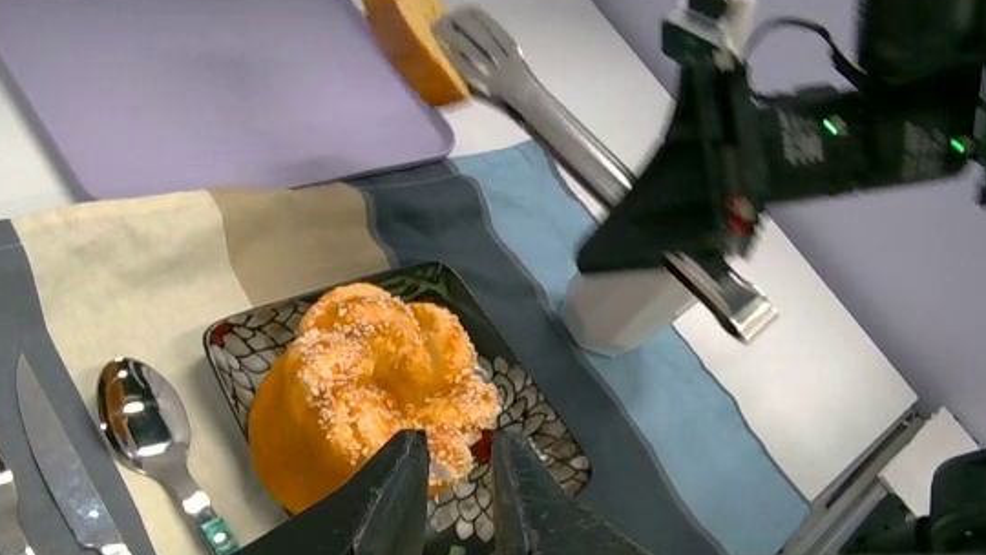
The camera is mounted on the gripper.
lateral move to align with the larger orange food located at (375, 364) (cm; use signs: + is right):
-4.8
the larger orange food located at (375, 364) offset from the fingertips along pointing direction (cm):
14.6
